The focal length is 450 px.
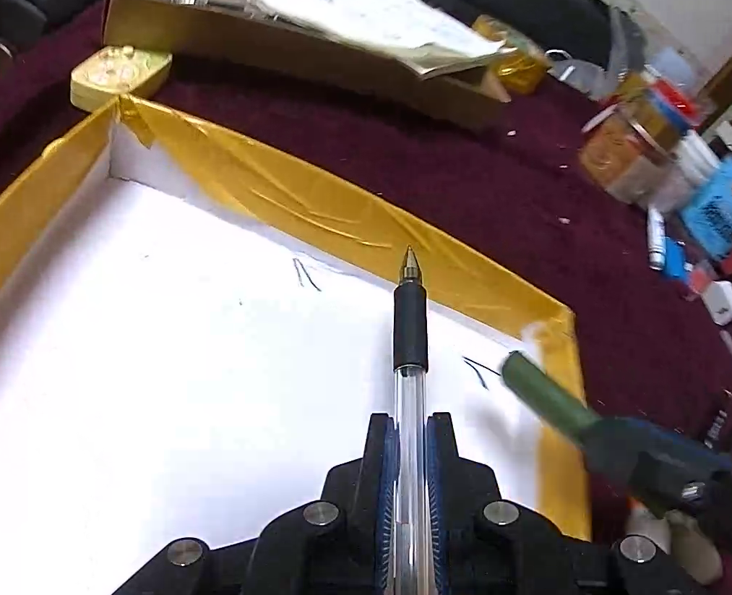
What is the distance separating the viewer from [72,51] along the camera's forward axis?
0.206m

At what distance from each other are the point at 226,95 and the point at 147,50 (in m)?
0.062

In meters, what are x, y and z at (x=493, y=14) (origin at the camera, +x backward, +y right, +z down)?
(-1.162, 0.377, -0.898)

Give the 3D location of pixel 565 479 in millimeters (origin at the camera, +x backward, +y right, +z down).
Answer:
(-157, 80, 74)

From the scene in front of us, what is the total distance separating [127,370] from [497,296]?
0.508ft

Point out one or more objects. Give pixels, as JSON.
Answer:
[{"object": "clear pen", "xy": [410, 409]}]

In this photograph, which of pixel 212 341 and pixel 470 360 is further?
pixel 470 360

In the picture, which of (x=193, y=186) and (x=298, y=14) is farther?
(x=298, y=14)

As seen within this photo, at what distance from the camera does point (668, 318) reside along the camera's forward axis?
331mm

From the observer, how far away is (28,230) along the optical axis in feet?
0.405

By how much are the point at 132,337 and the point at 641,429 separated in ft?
0.540

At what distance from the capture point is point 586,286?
0.962 feet

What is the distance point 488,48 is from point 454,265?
0.830 ft

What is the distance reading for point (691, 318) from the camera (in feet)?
1.167

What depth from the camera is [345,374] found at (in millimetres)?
171

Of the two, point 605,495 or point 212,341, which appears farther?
point 605,495

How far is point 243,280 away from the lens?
0.175m

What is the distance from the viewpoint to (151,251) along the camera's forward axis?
0.165 m
